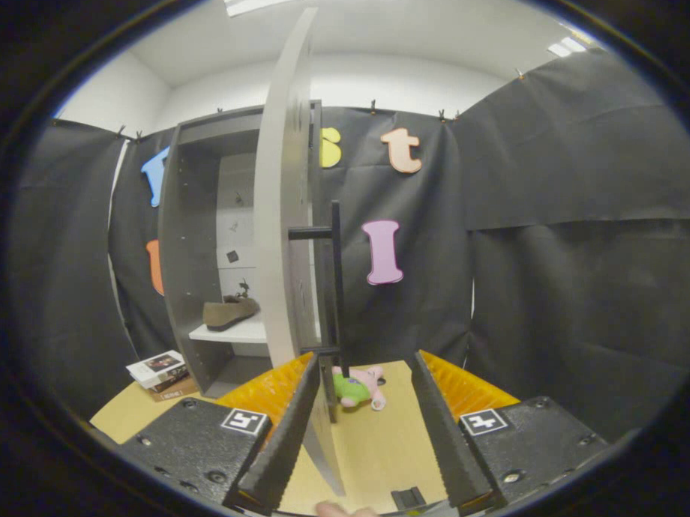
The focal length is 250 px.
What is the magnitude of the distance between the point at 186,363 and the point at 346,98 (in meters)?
1.447

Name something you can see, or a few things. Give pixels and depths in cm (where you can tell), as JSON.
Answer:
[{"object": "cabinet door", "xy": [285, 213]}, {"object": "brown shoe", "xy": [230, 312], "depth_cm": 59.7}, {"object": "wooden floor", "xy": [386, 446], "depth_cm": 42.0}, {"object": "grey shoe cabinet", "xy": [191, 236], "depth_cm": 59.7}]

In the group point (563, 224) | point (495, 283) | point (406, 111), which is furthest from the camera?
point (406, 111)

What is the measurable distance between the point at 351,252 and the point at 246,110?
761 mm

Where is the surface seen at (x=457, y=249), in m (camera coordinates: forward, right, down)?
(1.071, 0.525, -0.055)

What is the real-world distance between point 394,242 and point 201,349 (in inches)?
34.80

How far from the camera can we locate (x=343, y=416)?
561mm

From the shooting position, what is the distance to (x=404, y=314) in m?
1.093

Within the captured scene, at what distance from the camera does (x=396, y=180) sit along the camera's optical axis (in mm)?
1047

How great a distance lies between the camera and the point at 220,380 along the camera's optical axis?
0.576 meters

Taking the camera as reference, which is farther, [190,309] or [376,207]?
[376,207]

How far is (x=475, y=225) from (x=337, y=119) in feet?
2.874

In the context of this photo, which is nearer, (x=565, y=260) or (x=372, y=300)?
(x=565, y=260)

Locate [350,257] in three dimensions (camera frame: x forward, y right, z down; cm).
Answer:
(105.3, 2.4, -0.6)

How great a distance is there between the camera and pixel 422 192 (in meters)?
1.047

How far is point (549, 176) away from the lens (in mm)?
556

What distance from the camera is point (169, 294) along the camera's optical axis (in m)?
0.473

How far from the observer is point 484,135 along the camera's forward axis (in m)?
0.831
